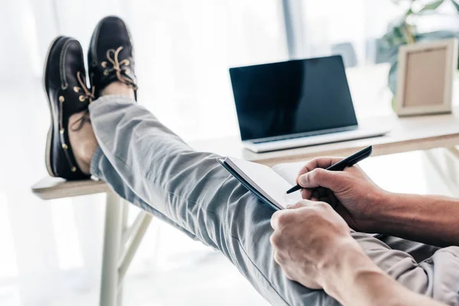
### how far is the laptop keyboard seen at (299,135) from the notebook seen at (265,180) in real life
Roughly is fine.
It comes to 0.5 m.

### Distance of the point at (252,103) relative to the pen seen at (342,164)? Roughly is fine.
Around 0.6 m, point to point.

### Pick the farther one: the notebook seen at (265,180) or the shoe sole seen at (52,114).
Farther: the shoe sole

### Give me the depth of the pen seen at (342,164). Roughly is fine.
1.2 m or so.

